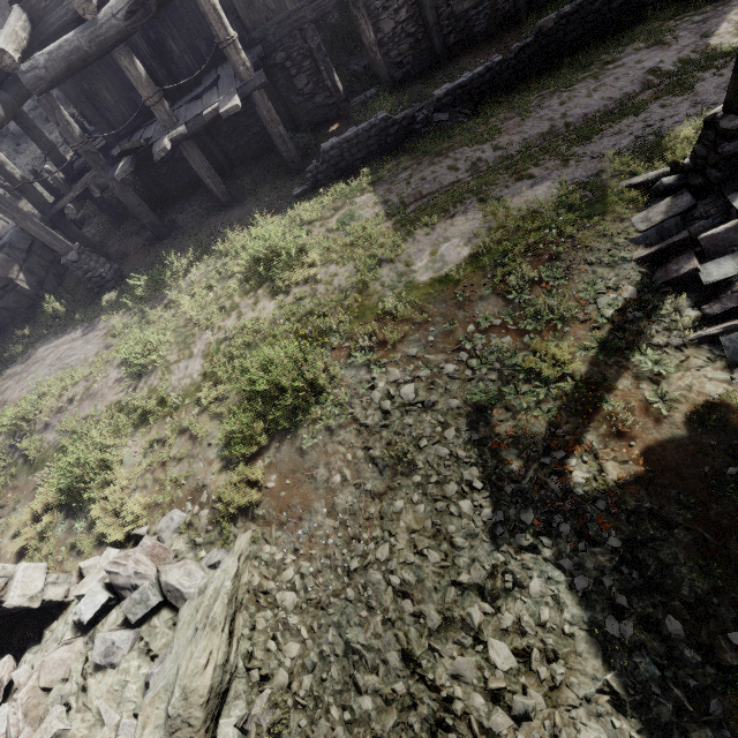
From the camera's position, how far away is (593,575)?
3.81 meters

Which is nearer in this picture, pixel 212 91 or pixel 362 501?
pixel 362 501

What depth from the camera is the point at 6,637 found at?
5488 millimetres

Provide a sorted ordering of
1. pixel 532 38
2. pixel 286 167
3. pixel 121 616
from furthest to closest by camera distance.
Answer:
pixel 286 167, pixel 532 38, pixel 121 616

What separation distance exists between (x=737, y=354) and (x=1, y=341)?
17.4m

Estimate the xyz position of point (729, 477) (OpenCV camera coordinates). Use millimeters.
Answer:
(3738, 1130, 3828)

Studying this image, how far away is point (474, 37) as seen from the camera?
35.9ft

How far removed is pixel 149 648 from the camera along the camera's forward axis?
15.4ft

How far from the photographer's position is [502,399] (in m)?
5.09

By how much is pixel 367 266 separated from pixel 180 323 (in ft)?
15.2

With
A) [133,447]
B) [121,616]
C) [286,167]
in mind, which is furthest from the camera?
[286,167]

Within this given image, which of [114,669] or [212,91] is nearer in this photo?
[114,669]

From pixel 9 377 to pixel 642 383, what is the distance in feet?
46.2

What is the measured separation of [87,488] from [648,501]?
8766 millimetres

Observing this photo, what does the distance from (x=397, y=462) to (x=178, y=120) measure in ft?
33.6

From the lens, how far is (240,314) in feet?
26.2

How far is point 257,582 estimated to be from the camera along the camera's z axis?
16.2 feet

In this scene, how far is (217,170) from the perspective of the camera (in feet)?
40.5

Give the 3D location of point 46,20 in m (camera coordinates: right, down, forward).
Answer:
(-7.96, -8.61, 9.11)

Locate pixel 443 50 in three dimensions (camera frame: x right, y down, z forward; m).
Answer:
(2.21, -9.46, 10.95)

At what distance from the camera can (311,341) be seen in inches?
271

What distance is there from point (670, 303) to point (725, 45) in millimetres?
6184

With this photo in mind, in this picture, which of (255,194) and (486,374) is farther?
(255,194)
